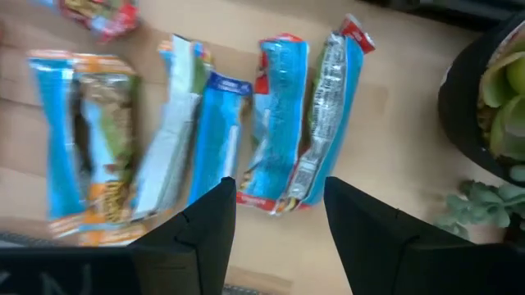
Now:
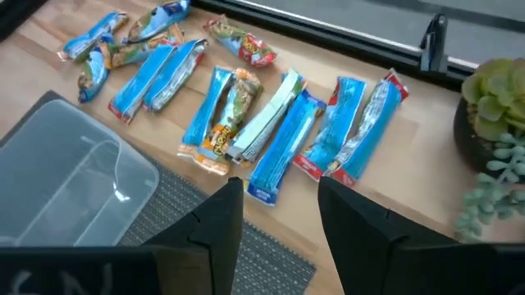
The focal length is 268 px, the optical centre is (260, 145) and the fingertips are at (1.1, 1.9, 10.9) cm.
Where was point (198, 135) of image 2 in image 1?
[70, 203]
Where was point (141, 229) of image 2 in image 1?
out of view
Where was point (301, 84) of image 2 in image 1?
[202, 63]
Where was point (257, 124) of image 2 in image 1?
[158, 167]
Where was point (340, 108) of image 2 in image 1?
[279, 106]
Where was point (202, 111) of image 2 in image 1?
[56, 162]
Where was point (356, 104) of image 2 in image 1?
[301, 90]
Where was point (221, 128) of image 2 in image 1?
[102, 189]
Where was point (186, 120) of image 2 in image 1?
[34, 160]
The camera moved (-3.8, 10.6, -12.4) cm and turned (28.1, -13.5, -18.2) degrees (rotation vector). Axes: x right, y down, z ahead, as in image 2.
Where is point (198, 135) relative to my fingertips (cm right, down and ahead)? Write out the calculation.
Same point in image 1: (70, 203)
Lens distortion: small
Corrected for the turn = (70, 203) rotated by (-28.1, 13.5, 18.2) degrees = (99, 284)
Parallax in y = 284 - 135 = 149 px
Pixels from centre = 284 - 145 = 139 px
Depth = (focal length * move down - pixels from centre * move ahead) / parallax = (268 * 10.6 - 139 * (-12.4)) / 149 = (2840.8 - (-1723.6)) / 149 = 4564.4 / 149 = 30.6 cm
Right of the camera = (x - centre x) * depth / focal length = (198 - 260) * 30.6 / 268 = -7.1 cm
Down from the camera = (y - centre y) * depth / focal length = (135 - 145) * 30.6 / 268 = -1.1 cm
Offset = (right, down, depth) - fingertips = (-7.1, -1.1, 30.6) - (1.1, 1.9, 10.9) = (-8.2, -3.0, 19.7) cm
Is that point where the fingertips would close? no
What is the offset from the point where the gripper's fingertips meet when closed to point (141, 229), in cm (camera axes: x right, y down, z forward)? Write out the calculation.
Same point in image 1: out of view, so can't triangulate
Depth: about 29.6 cm
Right of the camera: about -13.3 cm
Down from the camera: about 9.4 cm
Offset = (right, down, depth) - fingertips = (-13.3, 9.4, 29.6) - (1.1, 1.9, 10.9) = (-14.4, 7.5, 18.7) cm
Is that point where the fingertips would close? no
